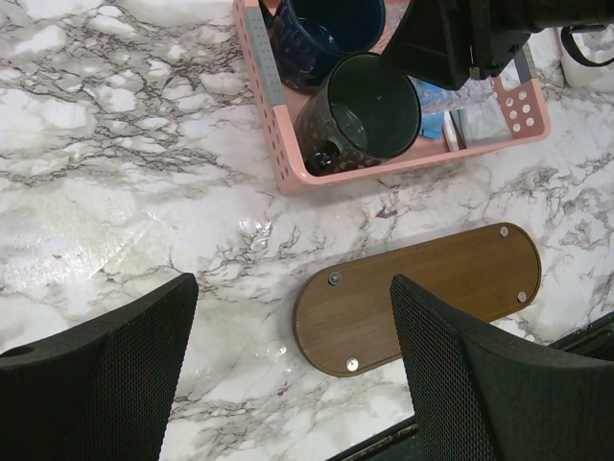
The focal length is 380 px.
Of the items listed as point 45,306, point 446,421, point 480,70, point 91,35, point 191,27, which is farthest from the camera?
point 191,27

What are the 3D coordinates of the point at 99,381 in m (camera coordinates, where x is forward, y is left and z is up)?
(0.080, 0.045, -0.031)

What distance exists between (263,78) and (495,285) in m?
0.321

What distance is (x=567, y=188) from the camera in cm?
51.3

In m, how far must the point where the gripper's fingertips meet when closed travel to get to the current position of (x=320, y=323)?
0.193

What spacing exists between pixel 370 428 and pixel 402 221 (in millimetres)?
213

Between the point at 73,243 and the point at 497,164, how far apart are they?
468 mm

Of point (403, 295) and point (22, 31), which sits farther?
point (22, 31)

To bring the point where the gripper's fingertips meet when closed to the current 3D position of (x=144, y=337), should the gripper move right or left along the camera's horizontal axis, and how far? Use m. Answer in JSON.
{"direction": "left", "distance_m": 0.038}

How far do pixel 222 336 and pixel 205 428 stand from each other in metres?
0.076

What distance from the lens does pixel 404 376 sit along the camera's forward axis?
1.267ft

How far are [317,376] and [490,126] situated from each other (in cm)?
33.0

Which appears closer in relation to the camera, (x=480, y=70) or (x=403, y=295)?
(x=403, y=295)

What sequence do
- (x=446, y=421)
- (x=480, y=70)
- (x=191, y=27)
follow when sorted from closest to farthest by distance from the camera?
(x=446, y=421) < (x=480, y=70) < (x=191, y=27)

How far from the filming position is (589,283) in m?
0.505

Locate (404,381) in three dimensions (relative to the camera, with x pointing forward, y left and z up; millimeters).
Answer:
(385, -97, -151)

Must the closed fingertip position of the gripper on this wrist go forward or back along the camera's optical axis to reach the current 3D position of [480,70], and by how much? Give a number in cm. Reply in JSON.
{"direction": "forward", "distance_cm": 8.0}

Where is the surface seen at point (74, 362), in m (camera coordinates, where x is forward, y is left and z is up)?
(0.072, 0.045, -0.024)

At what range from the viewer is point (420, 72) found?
0.273 m

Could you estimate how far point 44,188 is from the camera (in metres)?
0.292

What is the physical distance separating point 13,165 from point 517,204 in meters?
0.527

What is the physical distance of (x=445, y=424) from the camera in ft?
0.298

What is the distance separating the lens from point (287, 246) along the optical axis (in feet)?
1.175

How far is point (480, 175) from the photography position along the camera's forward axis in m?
0.457

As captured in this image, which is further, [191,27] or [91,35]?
[191,27]

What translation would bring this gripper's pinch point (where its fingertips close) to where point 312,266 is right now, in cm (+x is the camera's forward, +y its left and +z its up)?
(21.5, -0.9, -1.1)

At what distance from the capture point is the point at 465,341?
8.2 centimetres
